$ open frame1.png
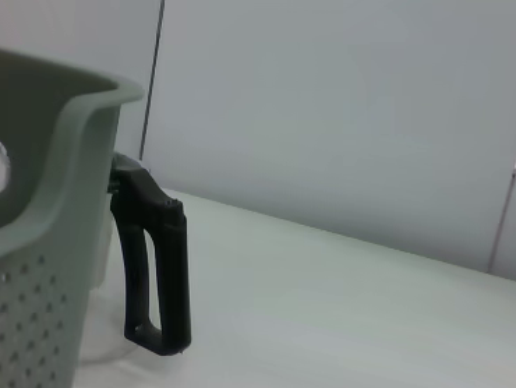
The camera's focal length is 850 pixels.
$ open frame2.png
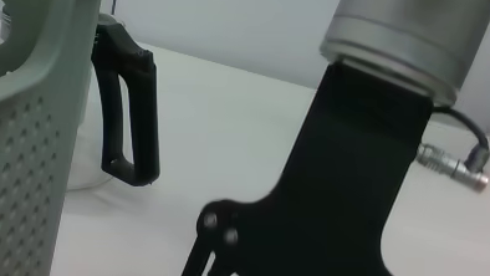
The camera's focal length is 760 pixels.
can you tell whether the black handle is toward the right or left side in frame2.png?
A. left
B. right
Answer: A. left
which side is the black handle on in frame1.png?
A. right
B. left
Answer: B. left
